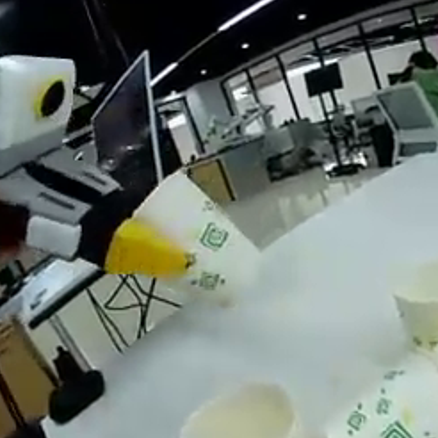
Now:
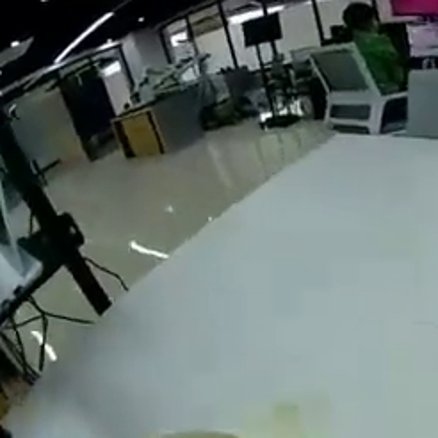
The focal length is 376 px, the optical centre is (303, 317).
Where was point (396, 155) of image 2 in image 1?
out of view
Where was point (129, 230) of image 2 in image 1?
hidden
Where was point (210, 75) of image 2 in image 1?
[274, 128]
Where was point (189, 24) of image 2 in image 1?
[250, 77]
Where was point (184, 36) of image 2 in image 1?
[245, 90]
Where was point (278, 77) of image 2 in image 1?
[340, 128]
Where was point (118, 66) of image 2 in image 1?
[183, 119]
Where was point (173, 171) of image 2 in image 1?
[245, 217]
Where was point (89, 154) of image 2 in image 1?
hidden
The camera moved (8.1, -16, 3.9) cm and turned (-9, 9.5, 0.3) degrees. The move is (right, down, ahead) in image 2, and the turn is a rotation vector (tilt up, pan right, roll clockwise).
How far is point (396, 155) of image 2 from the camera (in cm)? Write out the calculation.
Same point in image 1: out of view, so can't triangulate
Depth ≈ 80.3 cm
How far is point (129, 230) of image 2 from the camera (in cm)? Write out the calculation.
Same point in image 1: hidden, so can't triangulate
Depth ≈ 264.9 cm
